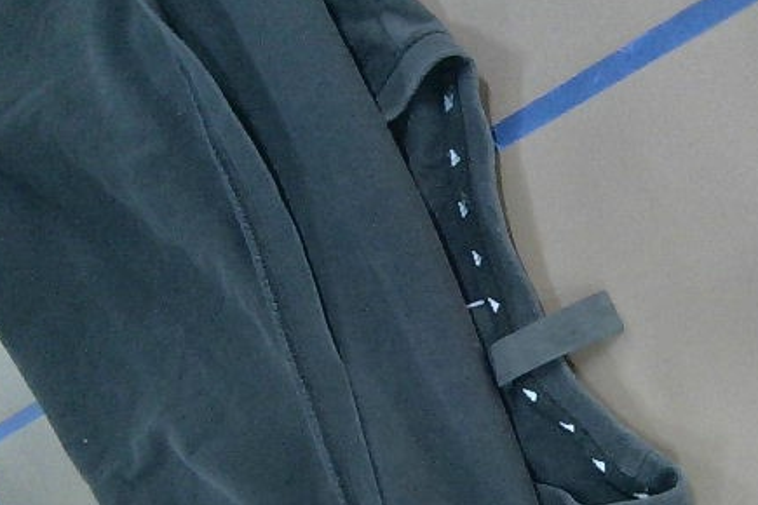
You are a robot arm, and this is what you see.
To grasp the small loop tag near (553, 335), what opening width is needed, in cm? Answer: 1.6
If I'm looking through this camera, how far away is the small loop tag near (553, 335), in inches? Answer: 11.9
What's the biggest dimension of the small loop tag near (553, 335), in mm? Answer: 52
